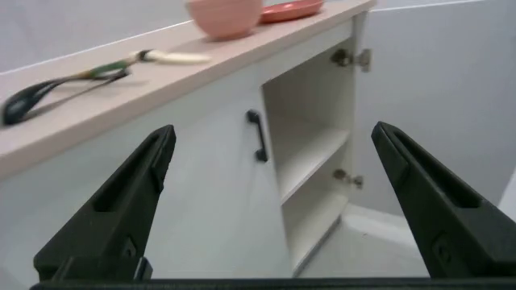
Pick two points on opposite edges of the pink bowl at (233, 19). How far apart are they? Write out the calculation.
Real size: about 12.1 cm
Edge pixels: (194, 19), (259, 19)
Size in the image = 259 - 194 = 65 px
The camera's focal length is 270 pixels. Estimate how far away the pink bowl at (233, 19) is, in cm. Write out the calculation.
Distance from the camera = focal length * real size / size in the image = 270 * 12.1 / 65 = 50.3 cm
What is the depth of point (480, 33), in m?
0.552
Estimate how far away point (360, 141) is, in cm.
83.4
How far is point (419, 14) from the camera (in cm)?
59.5
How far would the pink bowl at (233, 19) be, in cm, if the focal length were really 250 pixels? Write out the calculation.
Distance from the camera = focal length * real size / size in the image = 250 * 12.1 / 65 = 46.5 cm
